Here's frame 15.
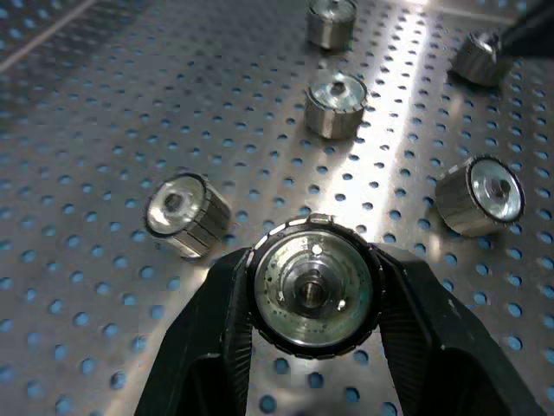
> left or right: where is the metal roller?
left
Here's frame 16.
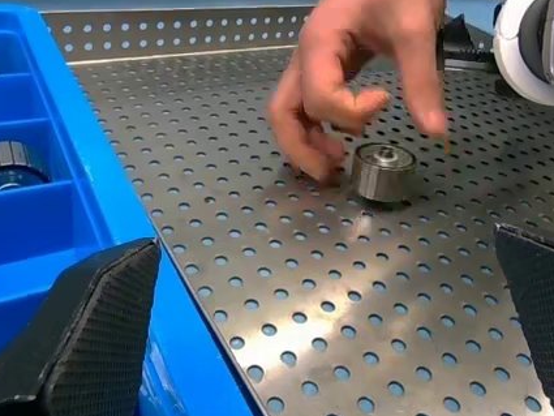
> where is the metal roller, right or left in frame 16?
right
